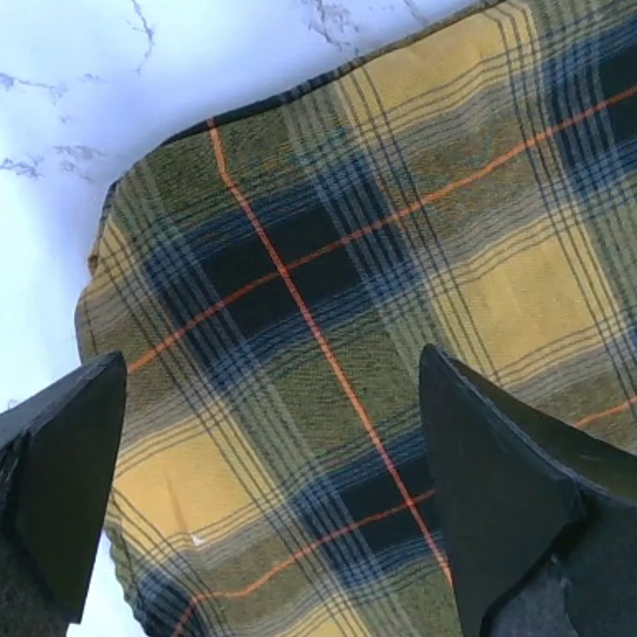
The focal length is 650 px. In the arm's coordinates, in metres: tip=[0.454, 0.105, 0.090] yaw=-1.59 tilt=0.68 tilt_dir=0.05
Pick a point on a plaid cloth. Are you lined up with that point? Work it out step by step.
Plaid cloth: pixel (543, 188)
Going straight down, the gripper lands at: (282, 306)
Offset right in the picture ≈ 0.082 m
Offset up in the picture ≈ 0.037 m
Picture right, in the arm's axes = (cos(yaw), sin(yaw)) = (cos(-1.59), sin(-1.59)) = (-0.019, -1.000)
Picture up, in the arm's axes = (-sin(yaw), cos(yaw)) = (1.000, -0.019)
Move = offset right · picture right + offset up · picture up = 0.082 · (-0.019, -1.000) + 0.037 · (1.000, -0.019) = (0.035, -0.083) m
New position = tip + move = (0.454, 0.105) + (0.035, -0.083) = (0.489, 0.022) m
Length of the move = √(0.035² + (-0.083)²) = 0.090 m
Lined up (within 0.02 m)? 0.090 ≥ 0.02, so no
